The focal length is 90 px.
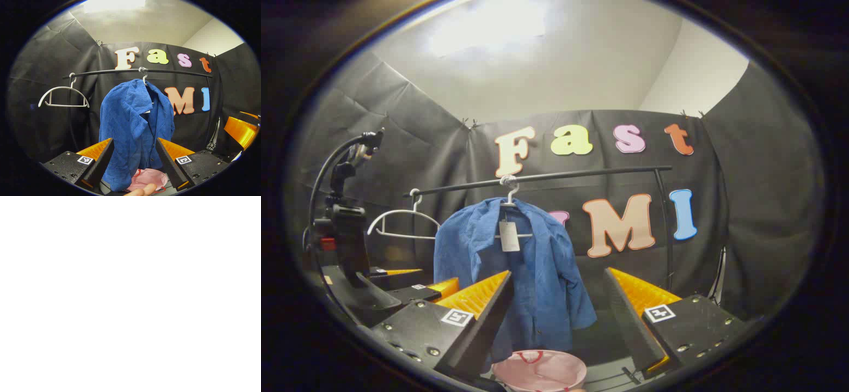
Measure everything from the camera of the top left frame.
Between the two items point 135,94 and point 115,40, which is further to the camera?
point 115,40

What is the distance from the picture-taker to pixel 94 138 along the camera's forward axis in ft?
2.290

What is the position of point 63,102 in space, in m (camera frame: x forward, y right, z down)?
(0.405, -0.404, 0.028)

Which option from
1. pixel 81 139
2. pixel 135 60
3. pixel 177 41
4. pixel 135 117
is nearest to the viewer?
pixel 135 117

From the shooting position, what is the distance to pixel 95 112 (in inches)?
29.17

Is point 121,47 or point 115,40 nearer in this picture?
point 121,47

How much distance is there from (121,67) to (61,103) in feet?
2.027

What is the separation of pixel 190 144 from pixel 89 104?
1.074 metres

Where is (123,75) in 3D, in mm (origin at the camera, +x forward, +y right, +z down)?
(778, -68, -236)

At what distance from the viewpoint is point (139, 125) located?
229mm

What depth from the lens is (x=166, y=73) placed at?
731 millimetres

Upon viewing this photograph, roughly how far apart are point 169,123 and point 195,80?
0.716m

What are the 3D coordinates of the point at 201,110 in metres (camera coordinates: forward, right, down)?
(0.666, 0.728, 0.139)

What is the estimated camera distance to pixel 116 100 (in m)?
0.255

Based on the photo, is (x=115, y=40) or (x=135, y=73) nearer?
(x=135, y=73)

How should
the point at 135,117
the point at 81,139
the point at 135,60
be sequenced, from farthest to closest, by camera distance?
the point at 135,60 → the point at 81,139 → the point at 135,117

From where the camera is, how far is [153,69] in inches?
14.93

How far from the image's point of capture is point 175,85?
2.338ft

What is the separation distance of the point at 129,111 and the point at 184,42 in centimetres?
253.1

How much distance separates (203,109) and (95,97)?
1.087m

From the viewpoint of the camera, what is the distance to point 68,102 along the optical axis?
0.339m

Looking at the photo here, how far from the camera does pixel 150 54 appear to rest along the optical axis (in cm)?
77.2

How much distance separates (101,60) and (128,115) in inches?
32.21
